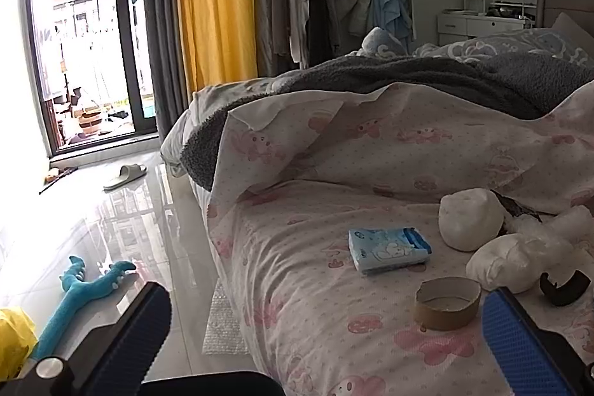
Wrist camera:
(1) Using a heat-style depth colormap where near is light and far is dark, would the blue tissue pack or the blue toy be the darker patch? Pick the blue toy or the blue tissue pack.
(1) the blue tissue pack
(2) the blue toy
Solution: 2
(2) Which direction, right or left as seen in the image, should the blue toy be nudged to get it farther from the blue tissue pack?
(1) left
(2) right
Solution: 1
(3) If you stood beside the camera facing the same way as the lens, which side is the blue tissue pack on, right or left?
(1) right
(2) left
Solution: 1
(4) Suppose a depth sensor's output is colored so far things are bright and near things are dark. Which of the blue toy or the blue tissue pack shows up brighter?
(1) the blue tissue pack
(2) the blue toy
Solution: 2
